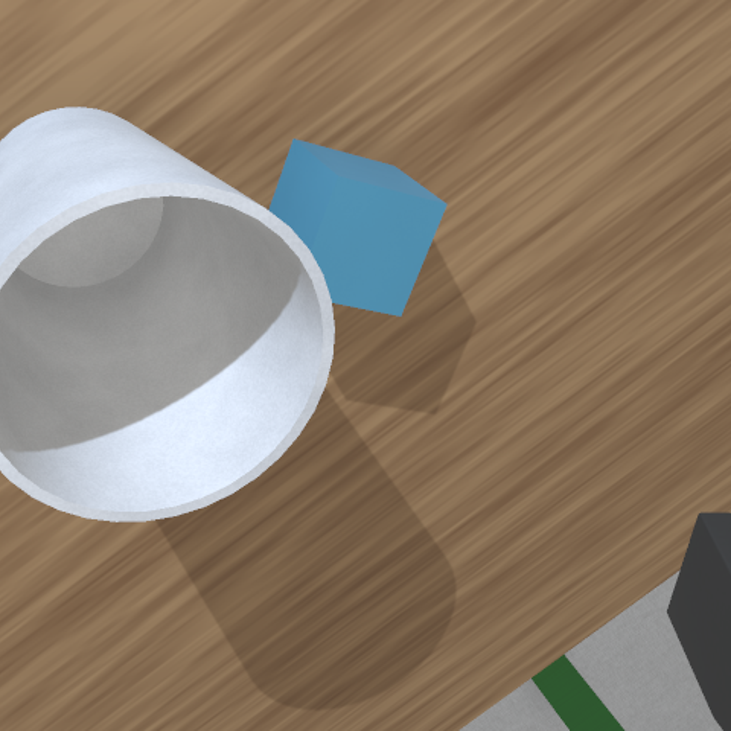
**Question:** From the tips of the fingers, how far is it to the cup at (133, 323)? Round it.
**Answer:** 0.18 m.

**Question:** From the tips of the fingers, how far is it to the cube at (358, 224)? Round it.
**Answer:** 0.19 m.

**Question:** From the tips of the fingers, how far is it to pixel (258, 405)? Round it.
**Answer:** 0.12 m.

